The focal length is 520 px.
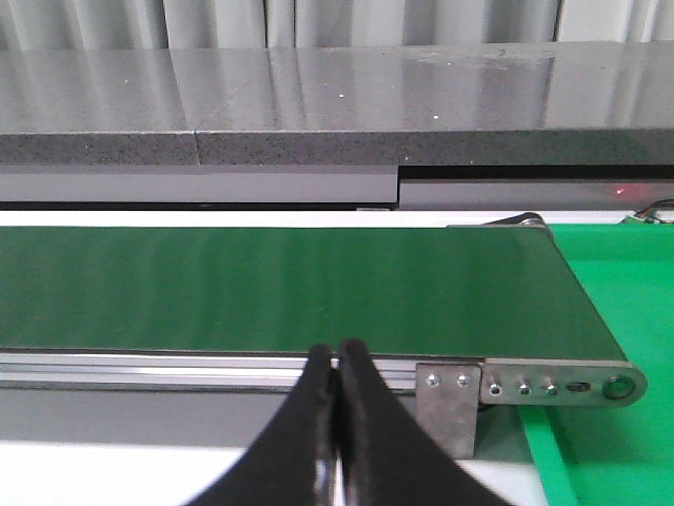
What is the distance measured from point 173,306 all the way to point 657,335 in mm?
350

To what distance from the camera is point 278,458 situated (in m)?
0.071

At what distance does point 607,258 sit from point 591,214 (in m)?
0.108

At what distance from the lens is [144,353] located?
0.288 metres

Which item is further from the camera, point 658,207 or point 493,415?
point 658,207

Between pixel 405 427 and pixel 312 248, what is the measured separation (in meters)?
0.305

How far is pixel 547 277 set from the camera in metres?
0.340

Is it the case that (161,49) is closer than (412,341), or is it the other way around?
(412,341)

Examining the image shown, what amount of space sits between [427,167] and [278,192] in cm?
17.2

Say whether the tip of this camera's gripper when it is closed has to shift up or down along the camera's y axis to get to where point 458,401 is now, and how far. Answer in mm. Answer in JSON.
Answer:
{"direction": "down", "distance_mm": 55}

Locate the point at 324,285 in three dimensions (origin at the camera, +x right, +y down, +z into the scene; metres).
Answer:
(-0.006, 0.029, 0.341)

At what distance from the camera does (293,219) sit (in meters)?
0.583

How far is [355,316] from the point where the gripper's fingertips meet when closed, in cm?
19.3

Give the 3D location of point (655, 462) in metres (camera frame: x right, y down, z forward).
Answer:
(0.182, 0.125, 0.294)

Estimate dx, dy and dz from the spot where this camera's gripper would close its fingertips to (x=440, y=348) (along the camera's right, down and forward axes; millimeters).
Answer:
(55, 26, 165)

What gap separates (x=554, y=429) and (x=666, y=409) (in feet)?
0.249

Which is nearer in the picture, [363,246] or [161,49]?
[363,246]

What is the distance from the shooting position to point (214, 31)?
112.1cm

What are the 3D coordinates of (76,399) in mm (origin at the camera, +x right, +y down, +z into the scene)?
(-176, 108, 359)

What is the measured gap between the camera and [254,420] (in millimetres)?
336

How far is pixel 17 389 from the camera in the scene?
0.364 metres

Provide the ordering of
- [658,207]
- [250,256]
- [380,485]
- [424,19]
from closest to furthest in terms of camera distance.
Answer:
[380,485] < [250,256] < [658,207] < [424,19]

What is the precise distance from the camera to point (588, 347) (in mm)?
279

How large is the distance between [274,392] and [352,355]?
220 millimetres

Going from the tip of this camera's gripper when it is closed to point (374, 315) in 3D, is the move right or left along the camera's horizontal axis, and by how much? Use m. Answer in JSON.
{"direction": "right", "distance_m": 0.021}

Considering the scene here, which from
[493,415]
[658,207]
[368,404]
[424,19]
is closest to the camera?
[368,404]

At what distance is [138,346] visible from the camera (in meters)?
0.292
